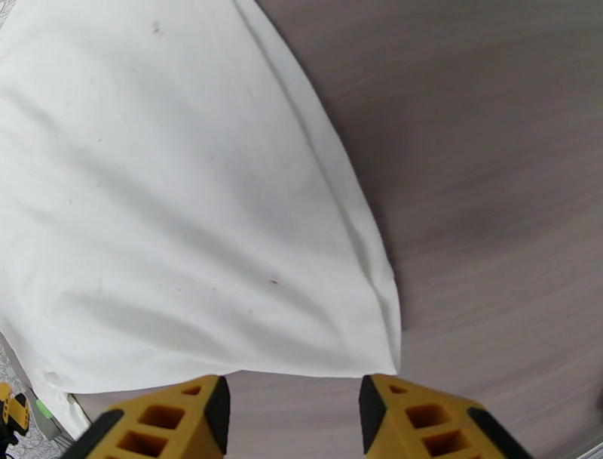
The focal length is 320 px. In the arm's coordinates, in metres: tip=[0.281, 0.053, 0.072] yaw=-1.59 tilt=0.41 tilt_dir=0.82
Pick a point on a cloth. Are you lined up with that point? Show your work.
Cloth: pixel (189, 233)
Going straight down, the gripper lands at: (346, 310)
Gap right in the image ≈ -0.084 m
Gap up in the image ≈ 0.033 m
Image right, in the arm's axes = (cos(yaw), sin(yaw)) = (cos(-1.59), sin(-1.59)) = (-0.019, -1.000)
Image up, in the arm's axes = (-sin(yaw), cos(yaw)) = (1.000, -0.019)
Move = gap right · image right + gap up · image up = -0.084 · (-0.019, -1.000) + 0.033 · (1.000, -0.019) = (0.035, 0.083) m
New position = tip + move = (0.281, 0.053) + (0.035, 0.083) = (0.316, 0.136) m
Distance to move = √(0.035² + 0.083²) = 0.090 m
Lined up (within 0.02 m)? 0.090 ≥ 0.02, so no
